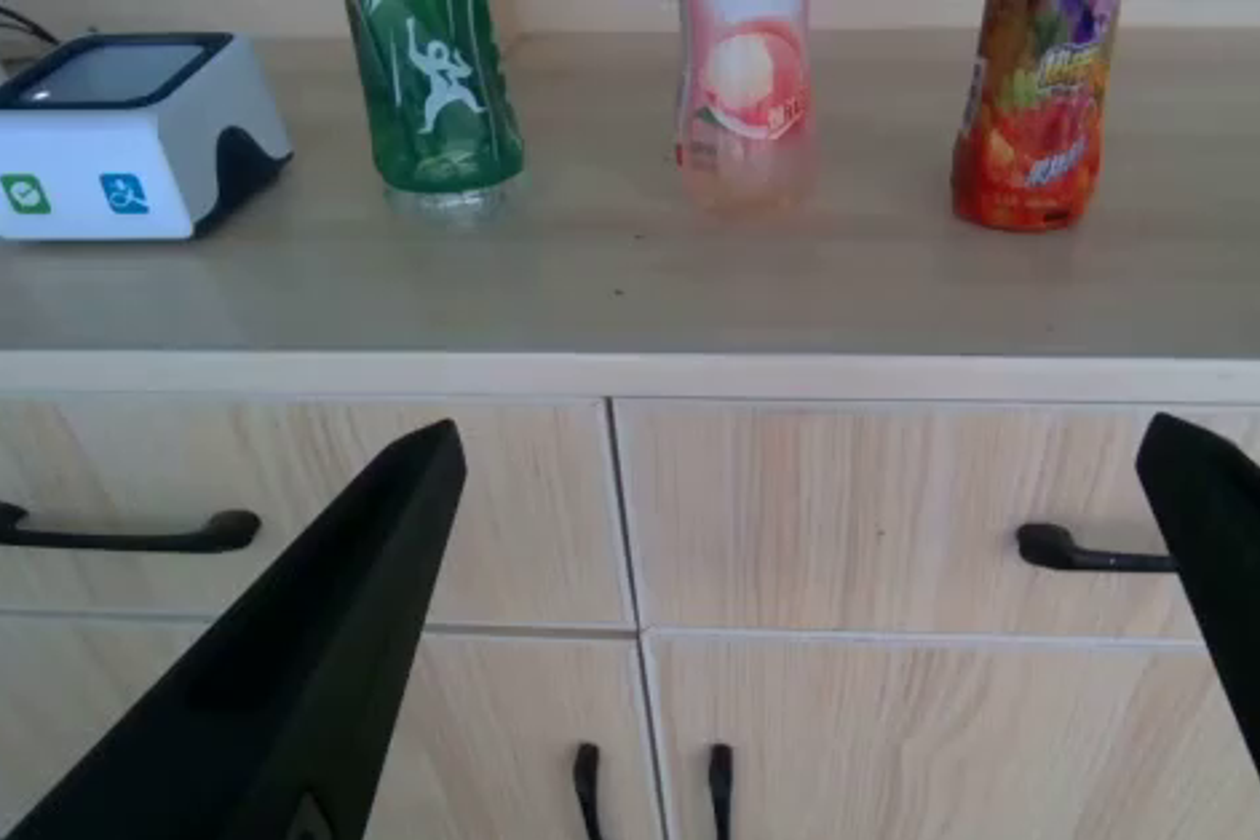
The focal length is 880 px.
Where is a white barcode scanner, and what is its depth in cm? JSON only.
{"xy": [124, 143], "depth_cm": 32.7}
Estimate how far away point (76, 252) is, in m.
0.345
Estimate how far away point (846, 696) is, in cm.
37.9
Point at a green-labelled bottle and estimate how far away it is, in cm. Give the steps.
Position in the image: (440, 116)
Opposite edges: (369, 118), (506, 93)
Span in the image = √((506 - 369)² + (118 - 93)²) = 139 px
Real span ≈ 5.5 cm
Depth = focal length × real span / span in the image = 880 × 5.5 / 139 = 34.8 cm
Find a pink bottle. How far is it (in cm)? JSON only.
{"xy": [742, 111], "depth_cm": 35.0}
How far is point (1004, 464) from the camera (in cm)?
28.9
